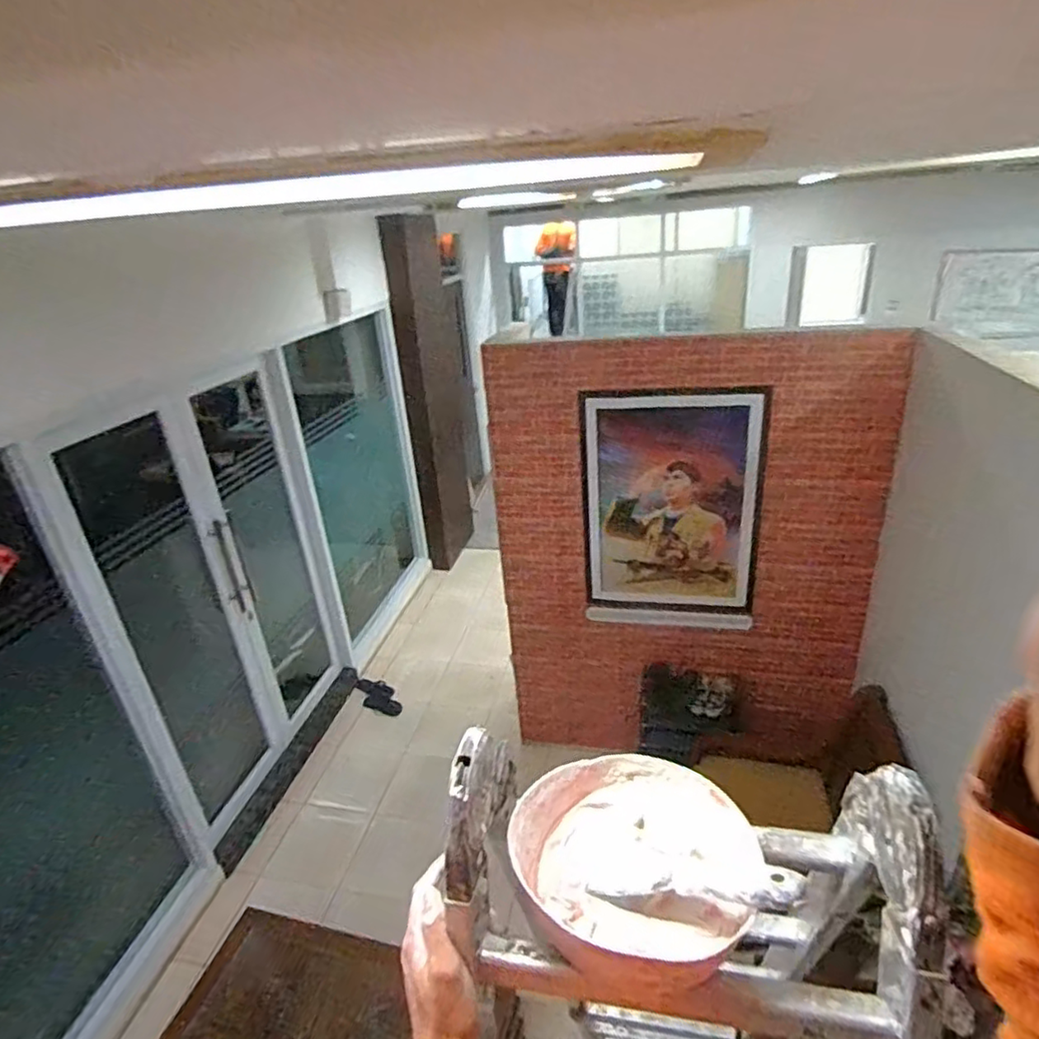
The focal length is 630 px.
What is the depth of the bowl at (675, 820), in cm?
57.2
